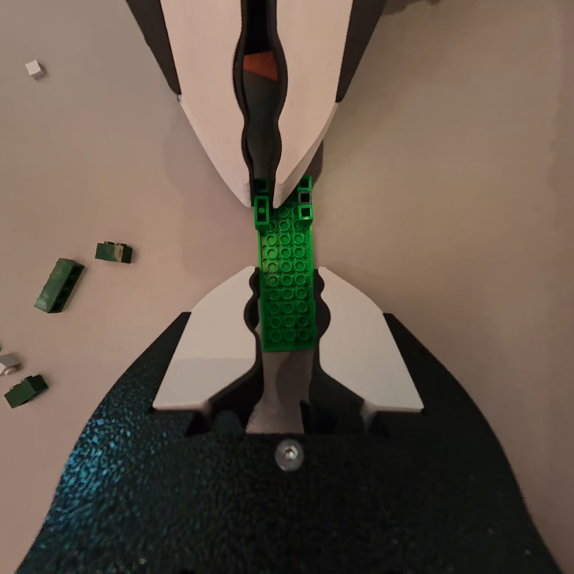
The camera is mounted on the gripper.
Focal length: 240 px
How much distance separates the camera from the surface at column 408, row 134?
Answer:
About 14.9 centimetres.
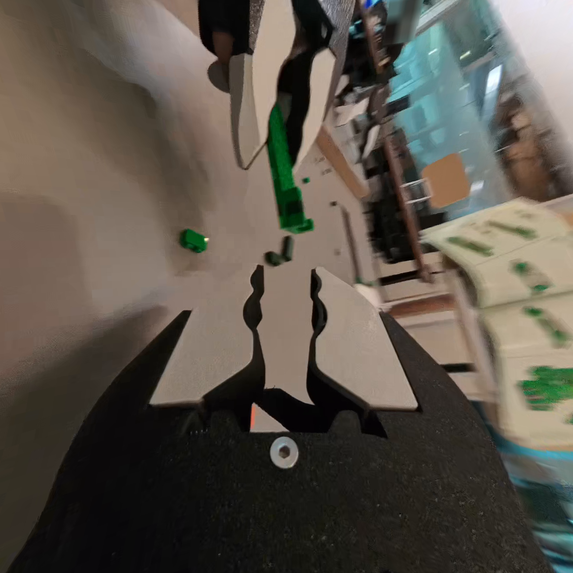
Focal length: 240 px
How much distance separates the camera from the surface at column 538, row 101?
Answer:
About 310.6 centimetres.
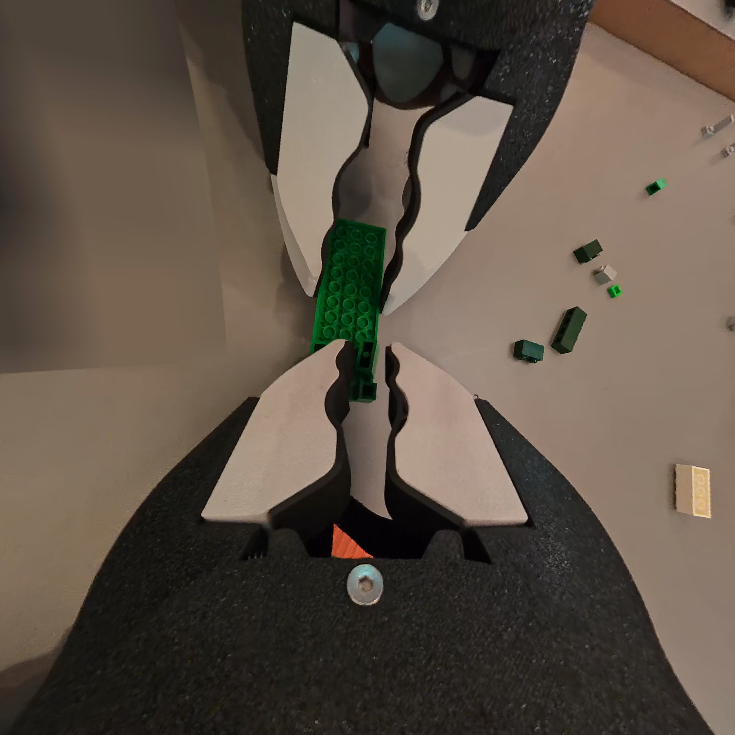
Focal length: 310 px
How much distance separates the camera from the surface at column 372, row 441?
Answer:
About 17.1 centimetres.
